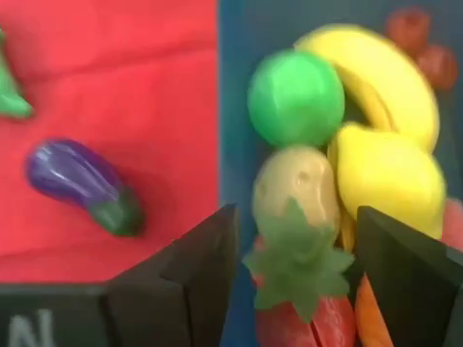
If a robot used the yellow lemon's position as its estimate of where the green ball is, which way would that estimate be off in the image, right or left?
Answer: Right.
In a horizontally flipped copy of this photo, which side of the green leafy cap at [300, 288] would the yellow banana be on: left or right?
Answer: Left.
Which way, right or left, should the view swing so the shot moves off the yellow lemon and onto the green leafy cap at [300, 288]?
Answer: Left.
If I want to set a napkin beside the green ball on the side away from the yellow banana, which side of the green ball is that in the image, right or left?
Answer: Left.
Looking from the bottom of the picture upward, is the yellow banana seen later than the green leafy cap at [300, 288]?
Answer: Yes.
